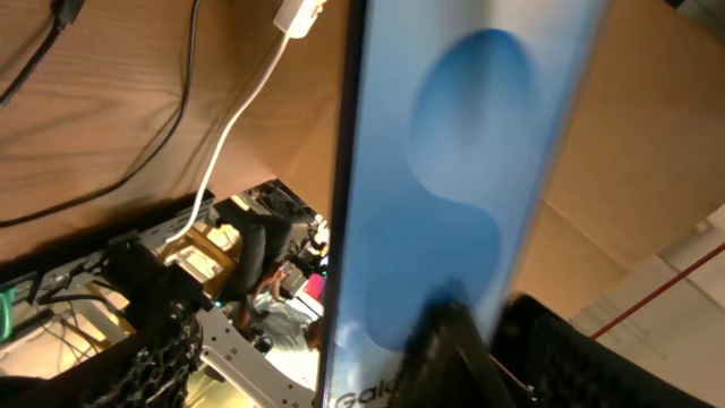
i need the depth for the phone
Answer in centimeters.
9 cm.

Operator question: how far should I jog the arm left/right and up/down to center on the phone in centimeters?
Right: 2 cm, then up: 6 cm.

